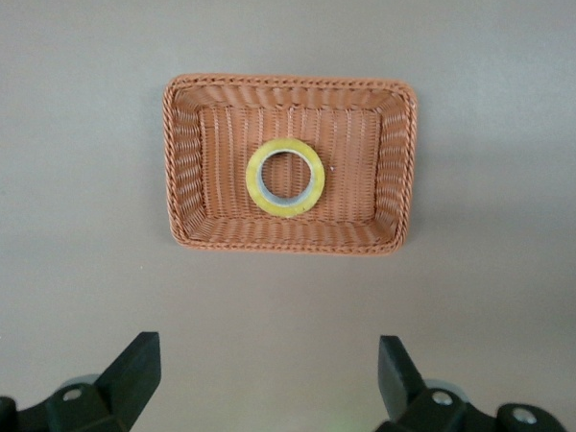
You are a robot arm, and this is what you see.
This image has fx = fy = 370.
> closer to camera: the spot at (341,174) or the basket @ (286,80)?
basket @ (286,80)
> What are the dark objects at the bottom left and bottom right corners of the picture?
Black robot gripper fingers
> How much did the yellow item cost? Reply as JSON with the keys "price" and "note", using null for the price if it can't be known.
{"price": null, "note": "The photo doesn't show what it cost, so I can't tell."}
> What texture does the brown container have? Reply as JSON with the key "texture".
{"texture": "woven"}
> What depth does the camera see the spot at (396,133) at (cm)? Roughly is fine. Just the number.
53
